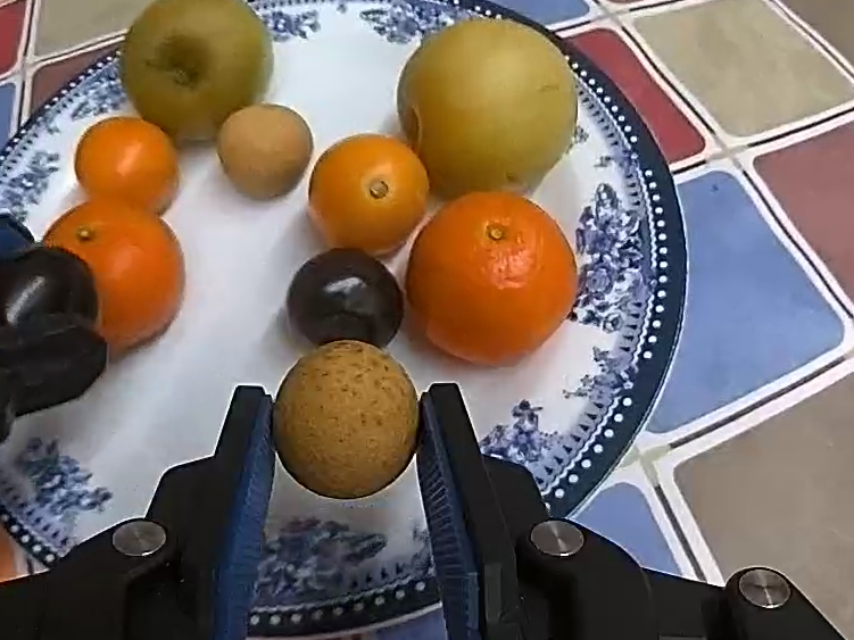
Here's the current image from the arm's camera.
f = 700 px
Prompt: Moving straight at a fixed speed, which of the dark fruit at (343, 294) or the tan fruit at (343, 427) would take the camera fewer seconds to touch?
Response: The tan fruit.

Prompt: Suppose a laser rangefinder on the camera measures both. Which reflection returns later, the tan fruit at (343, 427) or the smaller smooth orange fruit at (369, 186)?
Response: The smaller smooth orange fruit.

